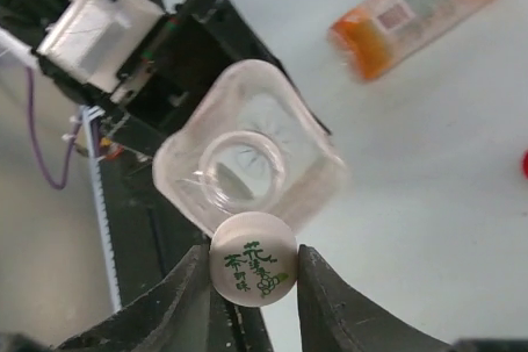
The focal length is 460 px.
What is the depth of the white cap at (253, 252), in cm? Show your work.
Actual size ~ 3.0 cm
Edge pixels: (253, 212), (253, 307)
Size in the image = 307 - 212 = 95 px
Distance from the camera = focal length * actual size / size in the image = 460 * 3.0 / 95 = 14.5 cm
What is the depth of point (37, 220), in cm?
59.7
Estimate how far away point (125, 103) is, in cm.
28.5
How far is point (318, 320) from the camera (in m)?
0.09
